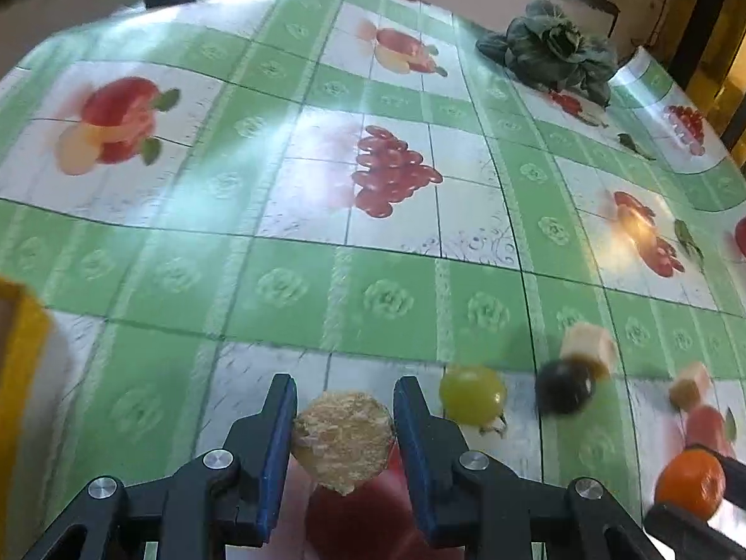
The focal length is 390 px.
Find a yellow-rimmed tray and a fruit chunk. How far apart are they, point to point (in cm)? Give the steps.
Yellow-rimmed tray: pixel (11, 363), depth ~ 9.9 cm
Fruit chunk: pixel (342, 444), depth ~ 10.7 cm
Difference across the image ~ 11.9 cm
Depth difference = 10.7 - 9.9 = 0.8 cm
Total distance = sqrt(difference across the image**2 + depth difference**2) = sqrt(11.9**2 + 0.8**2) = 11.9 cm
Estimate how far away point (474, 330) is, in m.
0.174
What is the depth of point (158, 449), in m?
0.132
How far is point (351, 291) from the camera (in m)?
0.181
